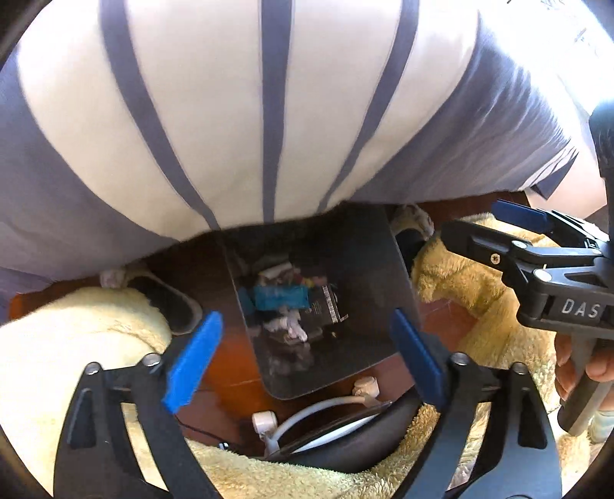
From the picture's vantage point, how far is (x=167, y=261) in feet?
1.341

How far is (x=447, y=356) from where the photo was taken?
0.233ft

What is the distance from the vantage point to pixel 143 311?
0.235 m

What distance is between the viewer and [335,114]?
0.334 ft

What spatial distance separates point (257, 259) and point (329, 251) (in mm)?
137

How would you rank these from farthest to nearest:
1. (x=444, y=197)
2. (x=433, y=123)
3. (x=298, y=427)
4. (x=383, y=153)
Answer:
1. (x=298, y=427)
2. (x=444, y=197)
3. (x=383, y=153)
4. (x=433, y=123)

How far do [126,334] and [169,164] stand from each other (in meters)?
0.213

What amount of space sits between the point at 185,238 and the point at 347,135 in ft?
0.588

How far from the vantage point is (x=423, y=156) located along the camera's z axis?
0.549 ft

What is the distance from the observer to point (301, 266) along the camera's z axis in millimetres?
456

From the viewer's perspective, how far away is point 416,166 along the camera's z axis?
0.186m

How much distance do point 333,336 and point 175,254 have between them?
345mm

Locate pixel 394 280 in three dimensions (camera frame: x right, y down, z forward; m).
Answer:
(0.102, 0.039, 0.267)

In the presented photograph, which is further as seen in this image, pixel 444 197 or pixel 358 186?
pixel 444 197

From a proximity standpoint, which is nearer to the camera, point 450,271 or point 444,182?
point 444,182

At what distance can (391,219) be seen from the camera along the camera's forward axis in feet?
1.680

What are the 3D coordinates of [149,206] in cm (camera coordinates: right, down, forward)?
(-9.8, -2.5, 12.1)

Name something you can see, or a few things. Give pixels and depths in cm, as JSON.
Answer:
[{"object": "reddish floor", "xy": [226, 361], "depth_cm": 39.5}, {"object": "striped shirt", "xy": [230, 115], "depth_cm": 8.4}]
